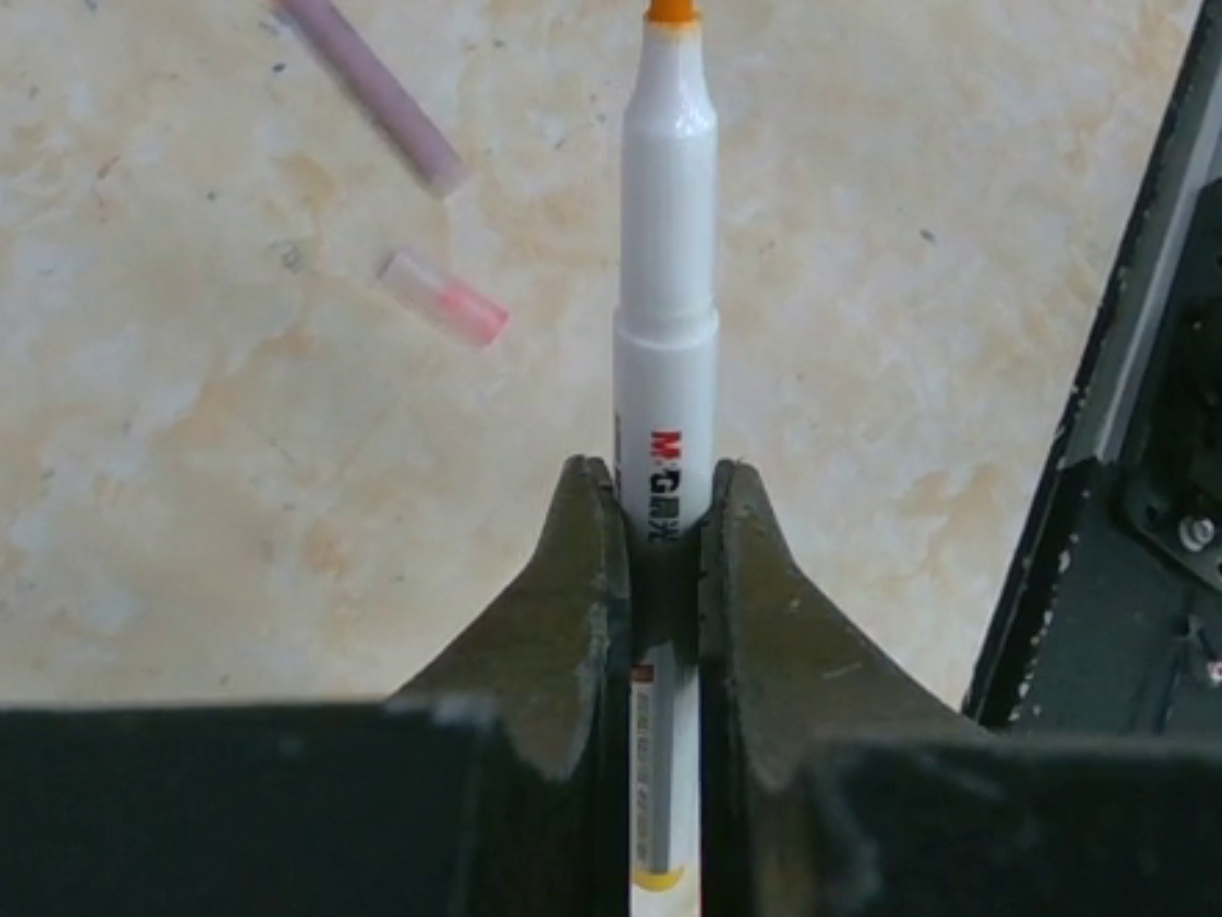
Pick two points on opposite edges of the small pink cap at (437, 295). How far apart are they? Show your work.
Physical size ≈ 3.9 cm
Edge pixels: (387, 265), (498, 332)
Size in the image = √((498 - 387)² + (332 - 265)²) = 130 px
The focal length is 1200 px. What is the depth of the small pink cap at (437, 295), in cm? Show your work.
Depth = focal length × physical size / size in the image = 1200 × 3.9 / 130 = 36.0 cm
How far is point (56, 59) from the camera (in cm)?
33.9
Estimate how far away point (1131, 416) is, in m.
0.483
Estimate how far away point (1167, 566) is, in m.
0.466
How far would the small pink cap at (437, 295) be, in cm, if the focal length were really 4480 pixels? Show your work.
Depth = focal length × physical size / size in the image = 4480 × 3.9 / 130 = 134.4 cm
